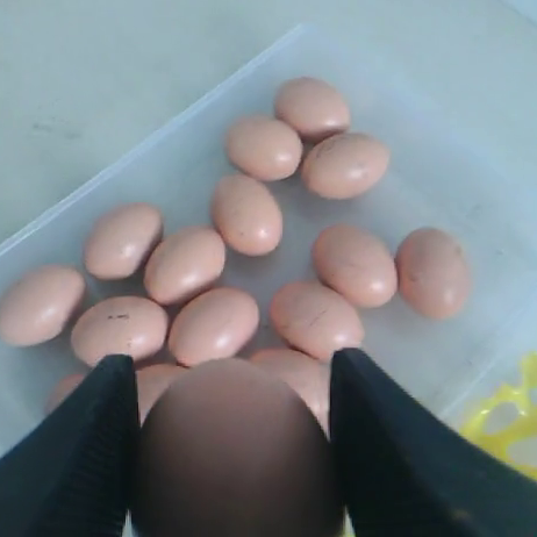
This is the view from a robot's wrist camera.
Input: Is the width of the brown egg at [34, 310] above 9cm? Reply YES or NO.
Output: NO
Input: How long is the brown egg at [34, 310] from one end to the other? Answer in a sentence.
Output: The physical length of the brown egg at [34, 310] comes to roughly 5.6cm.
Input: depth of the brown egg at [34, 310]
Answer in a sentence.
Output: The camera's distance to the brown egg at [34, 310] comes out to 33.5cm.
